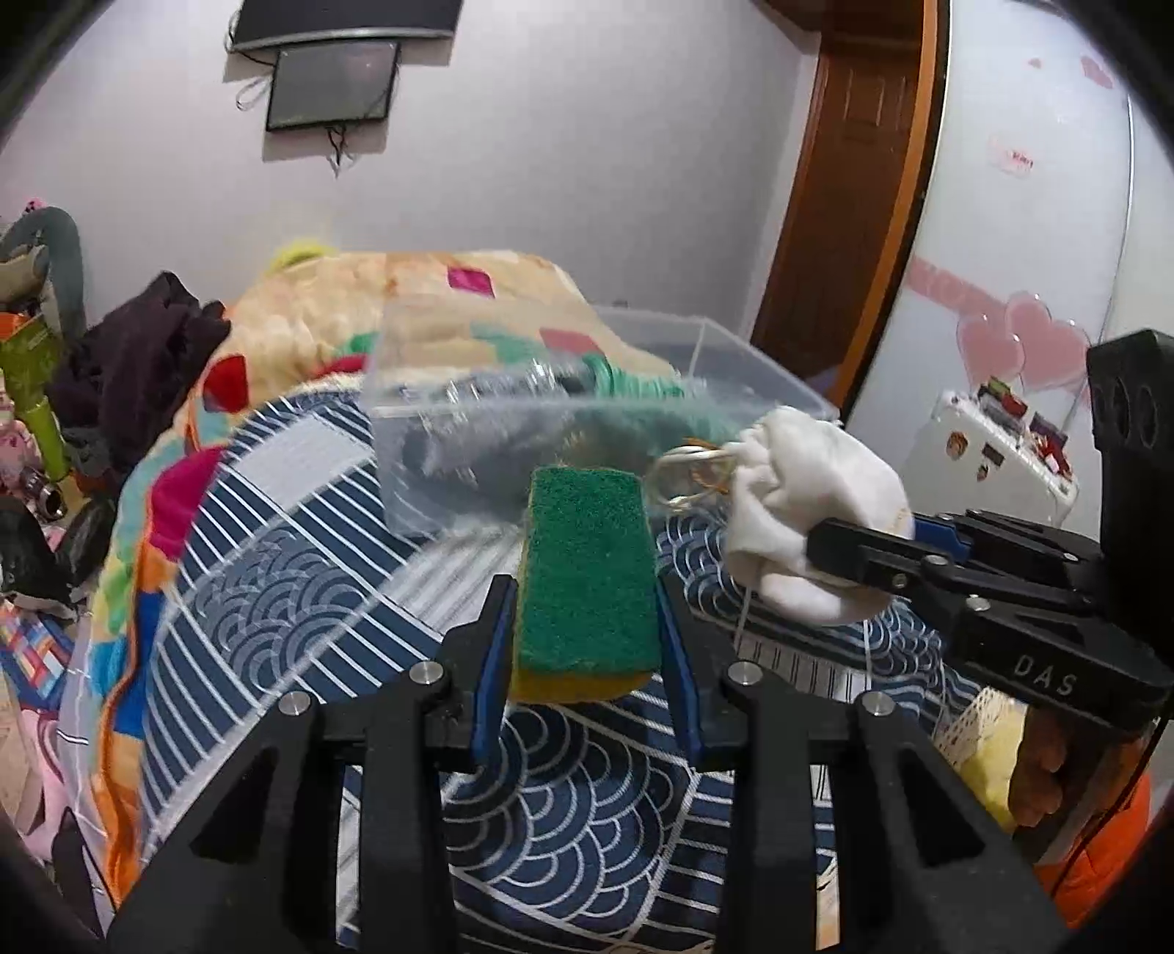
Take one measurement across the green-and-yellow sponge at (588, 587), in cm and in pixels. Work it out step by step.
Real size ≈ 3.4 cm
Edge pixels: (519, 583), (656, 591)
Apparent size = √((656 − 519)² + (591 − 583)²) = 137 px
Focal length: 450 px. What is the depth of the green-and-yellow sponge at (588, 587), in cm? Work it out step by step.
Distance = focal length × real size / apparent size = 450 × 3.4 / 137 = 11.2 cm
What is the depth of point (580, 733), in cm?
14.2
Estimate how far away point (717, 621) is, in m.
0.196
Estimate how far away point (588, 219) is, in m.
1.560
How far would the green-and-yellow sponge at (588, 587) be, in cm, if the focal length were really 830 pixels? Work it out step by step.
Distance = focal length × real size / apparent size = 830 × 3.4 / 137 = 20.6 cm
